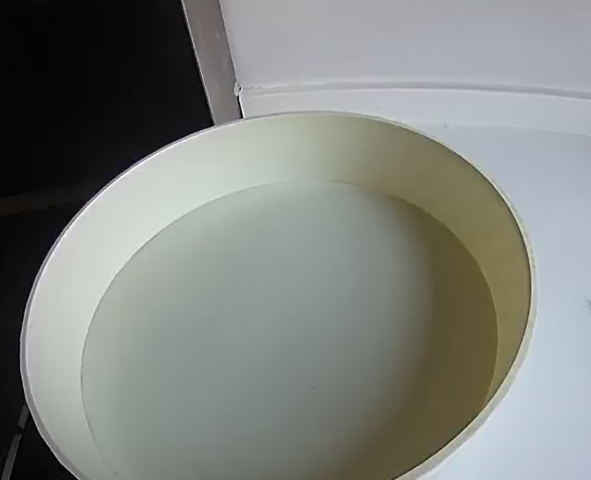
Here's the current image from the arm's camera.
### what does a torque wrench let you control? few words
How tightly a bolt is turned

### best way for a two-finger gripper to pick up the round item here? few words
Pinch its thin rim from above

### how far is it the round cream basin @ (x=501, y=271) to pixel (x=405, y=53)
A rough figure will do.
approximately 24 centimetres

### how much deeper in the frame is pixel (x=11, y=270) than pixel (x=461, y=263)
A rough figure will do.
approximately 10 centimetres

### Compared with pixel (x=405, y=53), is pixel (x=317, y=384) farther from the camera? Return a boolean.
false

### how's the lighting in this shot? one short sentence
It's uneven, with a soft shadow over the right side of the round container.

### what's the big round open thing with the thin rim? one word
Container

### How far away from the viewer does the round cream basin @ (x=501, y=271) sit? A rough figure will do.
approximately 30 centimetres

